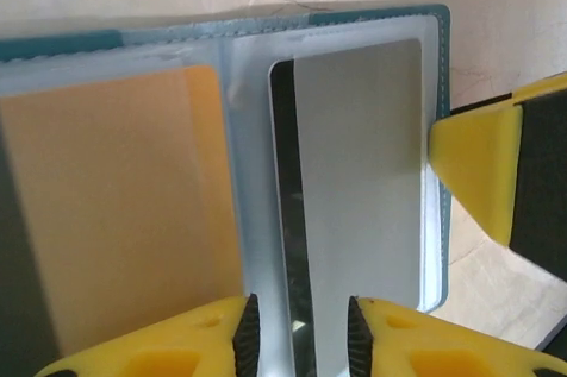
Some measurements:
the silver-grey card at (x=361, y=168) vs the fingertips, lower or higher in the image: Higher
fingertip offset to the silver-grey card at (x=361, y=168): 1.6 cm to the right / 0.9 cm up / 4.6 cm forward
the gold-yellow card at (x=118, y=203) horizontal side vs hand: Left
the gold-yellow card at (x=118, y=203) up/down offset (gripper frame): 2.6 cm up
